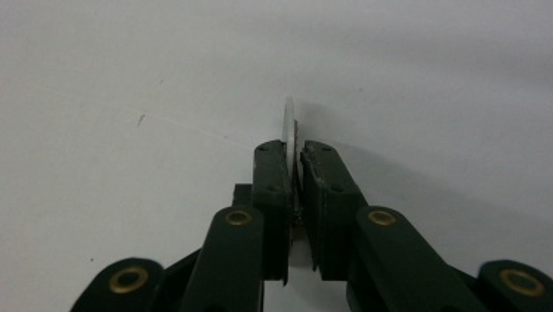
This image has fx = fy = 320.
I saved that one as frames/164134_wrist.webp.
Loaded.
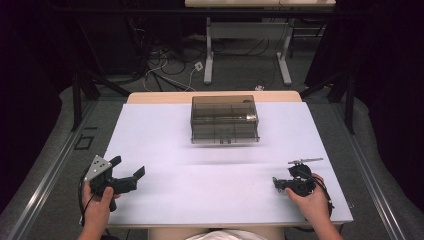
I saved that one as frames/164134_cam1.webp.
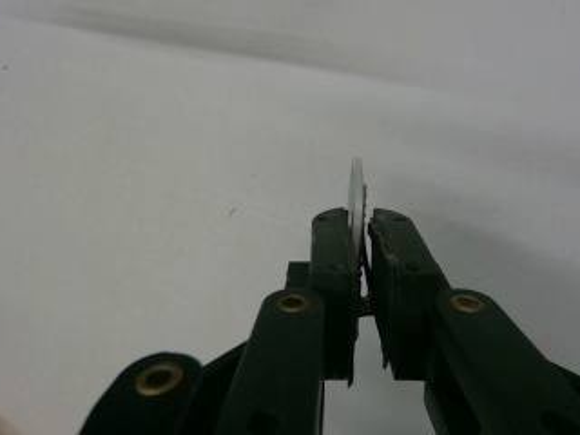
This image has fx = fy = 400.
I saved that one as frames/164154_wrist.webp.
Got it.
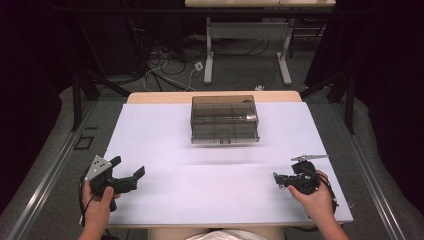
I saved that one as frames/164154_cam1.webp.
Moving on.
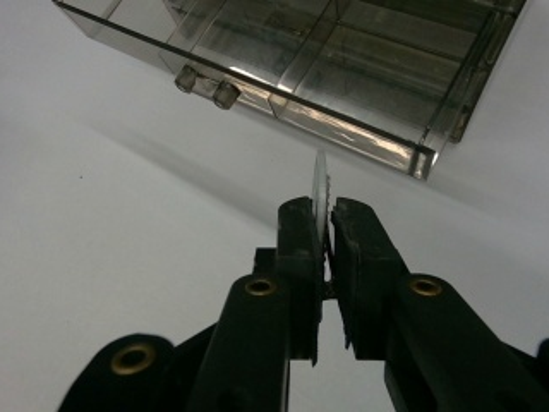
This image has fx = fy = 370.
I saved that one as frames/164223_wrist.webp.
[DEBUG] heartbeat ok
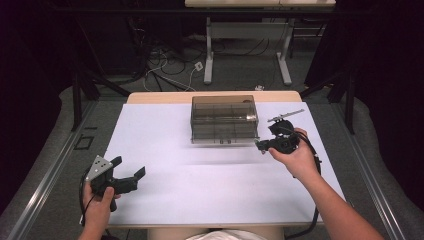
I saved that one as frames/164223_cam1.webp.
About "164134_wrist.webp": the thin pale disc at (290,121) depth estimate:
93 millimeters
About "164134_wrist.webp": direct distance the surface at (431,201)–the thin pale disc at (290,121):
54 millimeters
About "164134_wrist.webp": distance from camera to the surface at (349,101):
119 millimeters
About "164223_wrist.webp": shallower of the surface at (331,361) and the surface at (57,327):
the surface at (331,361)
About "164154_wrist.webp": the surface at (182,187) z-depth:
191 millimeters
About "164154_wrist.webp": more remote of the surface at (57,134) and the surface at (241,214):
the surface at (57,134)
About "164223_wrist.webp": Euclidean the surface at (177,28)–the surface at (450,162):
247 millimeters
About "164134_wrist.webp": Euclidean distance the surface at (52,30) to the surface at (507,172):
218 millimeters
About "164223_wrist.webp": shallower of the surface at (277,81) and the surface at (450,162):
the surface at (450,162)
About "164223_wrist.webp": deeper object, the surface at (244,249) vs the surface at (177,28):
the surface at (177,28)
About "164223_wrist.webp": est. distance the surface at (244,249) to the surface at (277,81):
127 millimeters
